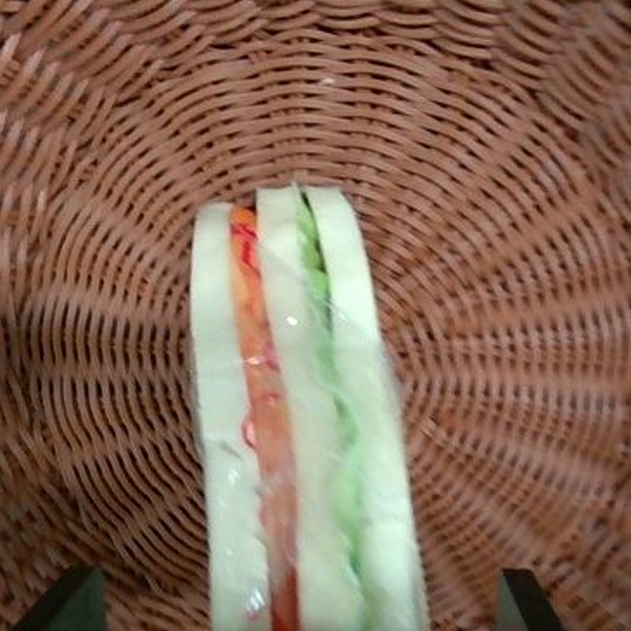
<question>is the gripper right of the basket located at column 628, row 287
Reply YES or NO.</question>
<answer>NO</answer>
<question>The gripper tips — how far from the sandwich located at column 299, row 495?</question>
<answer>approximately 1.1 in</answer>
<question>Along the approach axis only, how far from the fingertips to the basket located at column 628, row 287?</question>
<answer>approximately 2.7 in</answer>
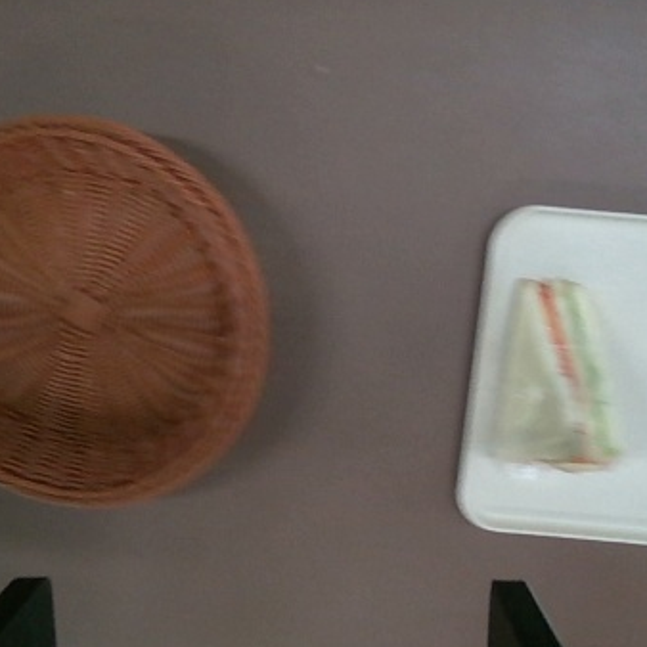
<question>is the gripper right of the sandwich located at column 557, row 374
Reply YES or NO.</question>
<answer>NO</answer>
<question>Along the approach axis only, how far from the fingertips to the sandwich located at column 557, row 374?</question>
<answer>approximately 15.0 in</answer>
